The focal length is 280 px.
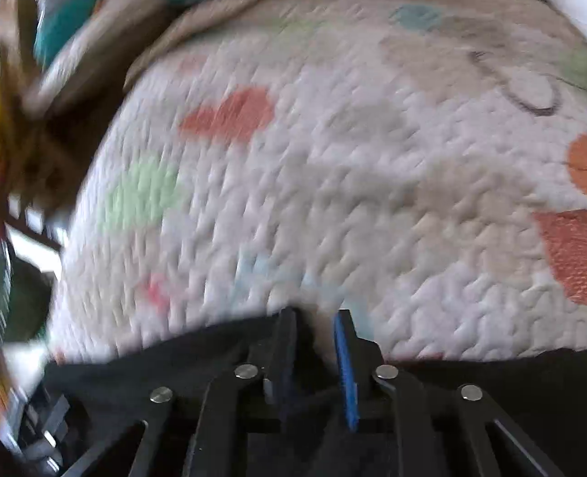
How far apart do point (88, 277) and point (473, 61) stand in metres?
0.423

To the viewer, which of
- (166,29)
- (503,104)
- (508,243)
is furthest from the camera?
(166,29)

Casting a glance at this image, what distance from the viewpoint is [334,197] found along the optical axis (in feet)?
0.592

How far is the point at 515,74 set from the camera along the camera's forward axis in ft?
0.596

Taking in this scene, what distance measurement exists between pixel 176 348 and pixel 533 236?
257 millimetres

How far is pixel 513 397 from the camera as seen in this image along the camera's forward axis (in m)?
0.106

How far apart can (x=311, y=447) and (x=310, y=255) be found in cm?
11.6

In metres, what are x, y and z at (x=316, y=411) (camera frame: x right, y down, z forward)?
(0.011, 0.093, 0.130)

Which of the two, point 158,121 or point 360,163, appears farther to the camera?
point 158,121

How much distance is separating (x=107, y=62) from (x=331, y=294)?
1.572 feet

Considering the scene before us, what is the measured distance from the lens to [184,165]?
0.215 meters

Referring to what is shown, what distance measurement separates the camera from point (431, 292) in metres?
0.154

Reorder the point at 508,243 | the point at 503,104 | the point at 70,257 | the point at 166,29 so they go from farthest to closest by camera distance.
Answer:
the point at 166,29 > the point at 70,257 > the point at 503,104 > the point at 508,243

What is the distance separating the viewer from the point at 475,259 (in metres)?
0.151

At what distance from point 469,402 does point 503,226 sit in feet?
0.455

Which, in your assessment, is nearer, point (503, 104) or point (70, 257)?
point (503, 104)

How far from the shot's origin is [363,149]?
0.183 meters

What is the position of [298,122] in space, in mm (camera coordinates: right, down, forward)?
(3, -91, 205)

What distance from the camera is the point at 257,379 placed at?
3.00 inches

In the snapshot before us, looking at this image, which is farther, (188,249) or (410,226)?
(188,249)

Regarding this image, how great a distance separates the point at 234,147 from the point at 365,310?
15.4cm

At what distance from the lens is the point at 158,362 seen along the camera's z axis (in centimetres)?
16.4

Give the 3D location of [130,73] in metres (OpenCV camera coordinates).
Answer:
(-0.252, -0.250, 0.318)
